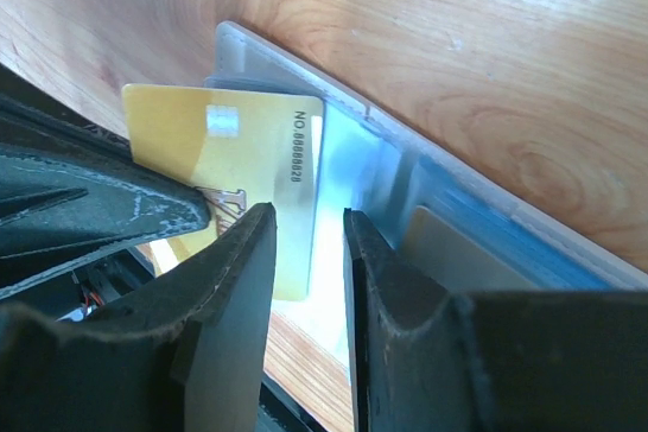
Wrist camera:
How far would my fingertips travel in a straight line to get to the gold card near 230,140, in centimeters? Around 3 centimeters.
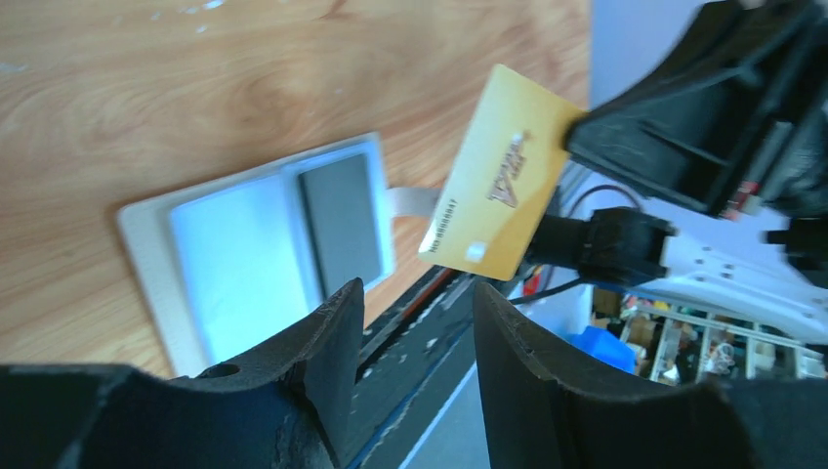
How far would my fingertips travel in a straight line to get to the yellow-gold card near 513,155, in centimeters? Around 7 centimeters.
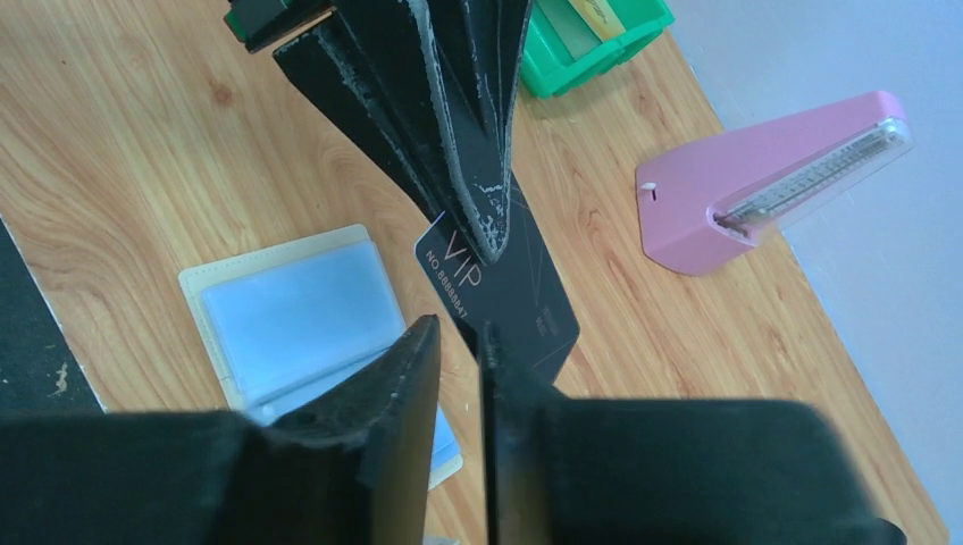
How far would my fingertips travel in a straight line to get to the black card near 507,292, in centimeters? Around 2 centimeters.
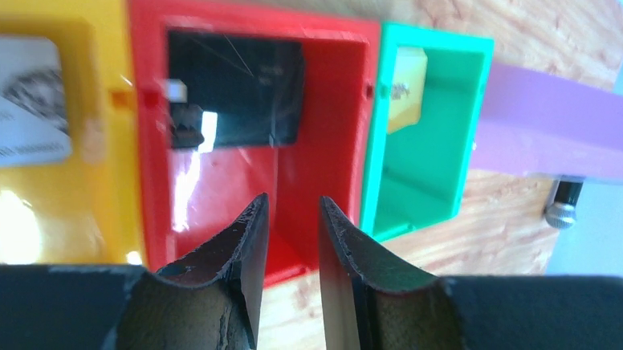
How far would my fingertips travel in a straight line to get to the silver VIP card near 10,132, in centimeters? Around 13 centimeters.
